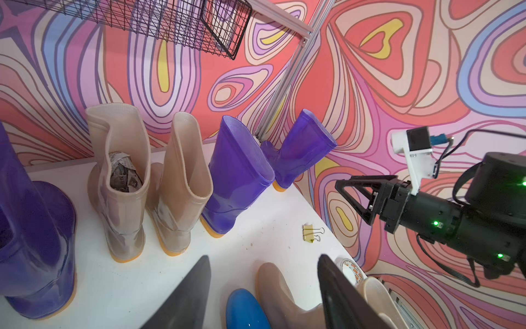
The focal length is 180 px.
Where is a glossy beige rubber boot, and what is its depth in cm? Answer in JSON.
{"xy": [117, 130], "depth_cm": 26.7}
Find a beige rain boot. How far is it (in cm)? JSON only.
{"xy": [285, 315], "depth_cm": 38.0}
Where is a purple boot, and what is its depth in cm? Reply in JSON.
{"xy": [309, 142], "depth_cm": 59.6}
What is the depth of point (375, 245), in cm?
64.5
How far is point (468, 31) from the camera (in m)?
0.420
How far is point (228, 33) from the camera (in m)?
0.509
